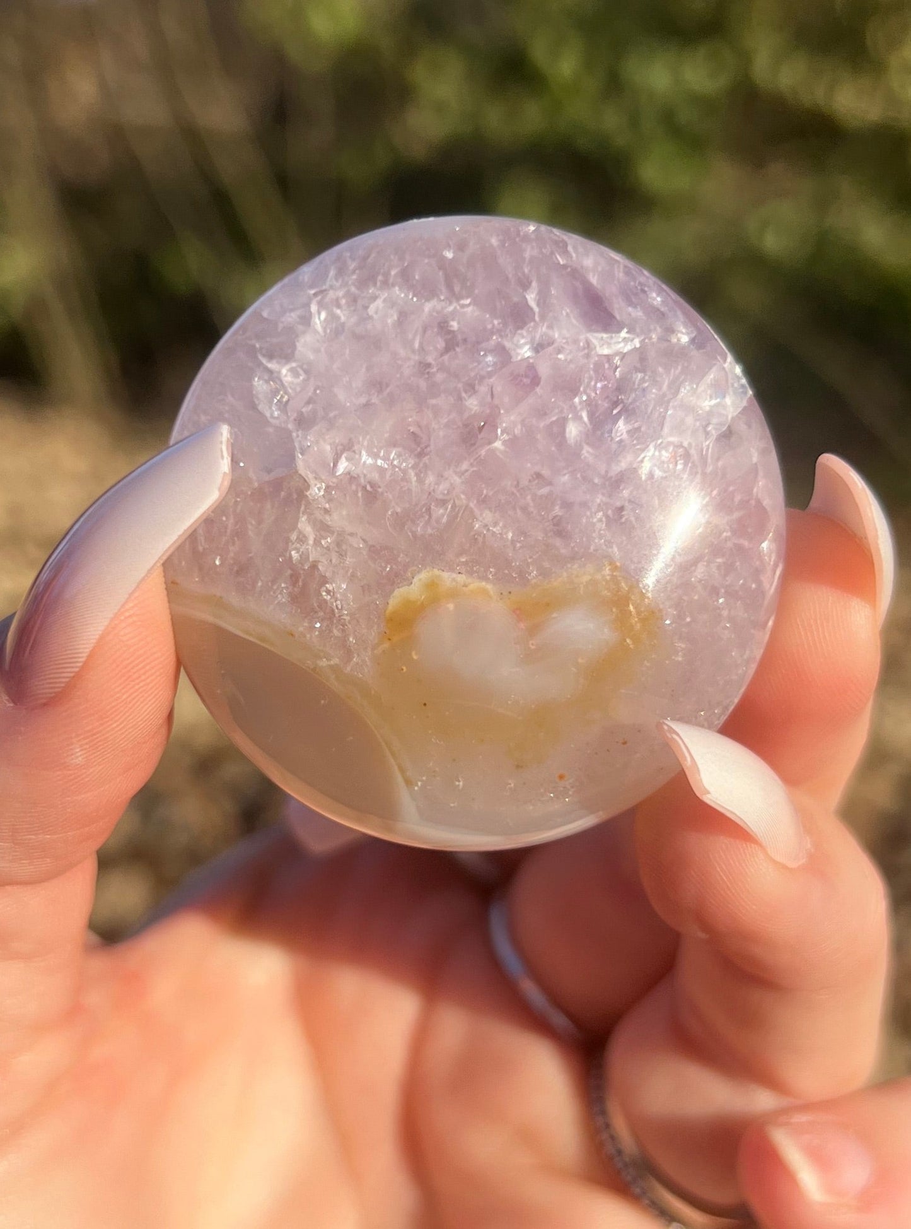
Find the distance between the silver ring at (524, 976) and the camera. [cm] Answer in JSON.
=> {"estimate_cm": 14.5}
How much jaw opening does the crystal sphere at (476, 532) require? [cm] Answer in JSON.
=> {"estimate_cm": 4.4}
Depth estimate for the crystal sphere at (476, 532), please. [cm] Answer in JSON.
=> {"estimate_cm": 10.9}
